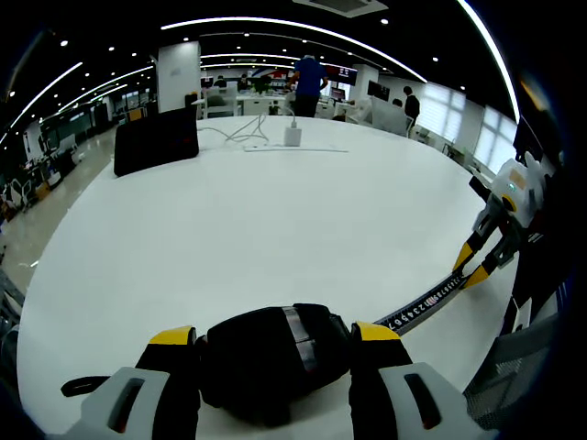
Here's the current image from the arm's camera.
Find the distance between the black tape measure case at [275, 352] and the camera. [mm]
61 mm
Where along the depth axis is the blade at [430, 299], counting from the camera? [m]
0.158 m
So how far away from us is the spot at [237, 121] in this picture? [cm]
76.9 cm
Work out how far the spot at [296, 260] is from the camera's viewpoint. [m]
0.204 m
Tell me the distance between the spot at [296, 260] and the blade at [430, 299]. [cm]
16.0 cm
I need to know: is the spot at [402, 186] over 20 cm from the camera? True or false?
true
